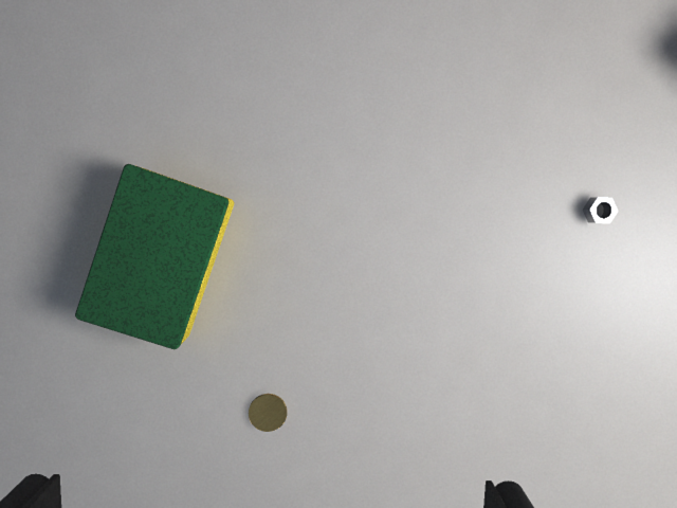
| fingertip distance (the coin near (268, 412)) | 20cm. |
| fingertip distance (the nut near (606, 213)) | 29cm. |
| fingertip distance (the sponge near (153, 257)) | 19cm. |
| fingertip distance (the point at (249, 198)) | 21cm. |
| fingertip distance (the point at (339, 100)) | 24cm. |
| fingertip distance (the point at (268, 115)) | 23cm. |
